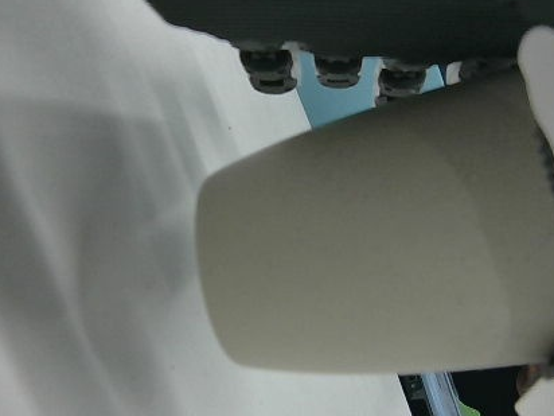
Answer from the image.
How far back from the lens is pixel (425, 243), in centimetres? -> about 10.7 centimetres
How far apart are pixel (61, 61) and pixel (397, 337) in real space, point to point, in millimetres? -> about 130 millimetres
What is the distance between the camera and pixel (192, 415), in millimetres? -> about 194 millimetres
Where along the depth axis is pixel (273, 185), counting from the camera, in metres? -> about 0.127 metres
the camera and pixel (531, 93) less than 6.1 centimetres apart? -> no
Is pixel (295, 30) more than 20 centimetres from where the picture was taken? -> no
